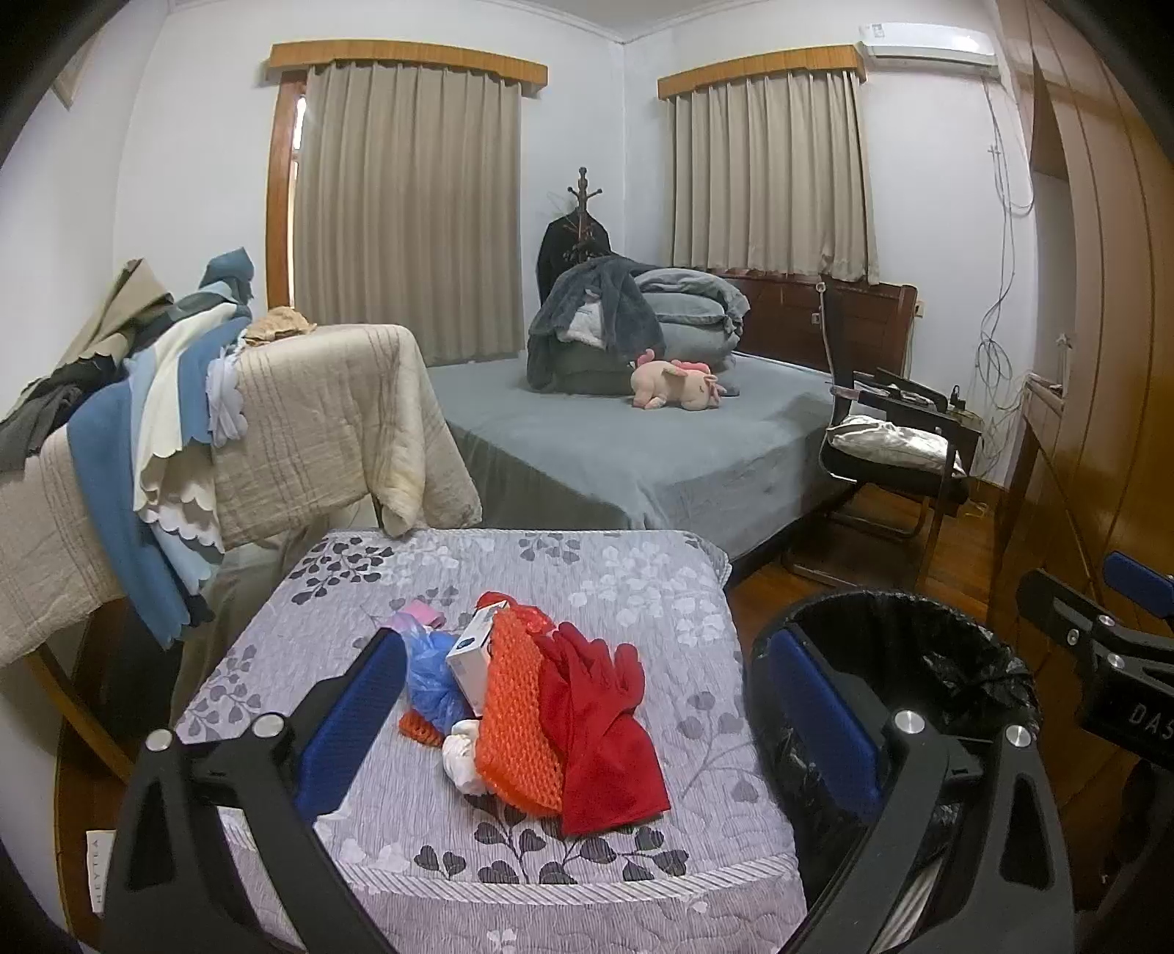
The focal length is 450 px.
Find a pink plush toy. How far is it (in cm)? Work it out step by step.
Pixel: (658, 382)
Edge pixels: (631, 379), (716, 380)
Span in the image = √((716 - 631)² + (380 - 379)²) = 85 px
Real span ≈ 28.0 cm
Depth = focal length × real span / span in the image = 450 × 28.0 / 85 = 148.2 cm
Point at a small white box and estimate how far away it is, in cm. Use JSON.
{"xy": [470, 654], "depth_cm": 30.5}
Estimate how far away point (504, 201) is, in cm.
240.3
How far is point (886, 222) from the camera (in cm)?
168.9
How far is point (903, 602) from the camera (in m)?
0.446
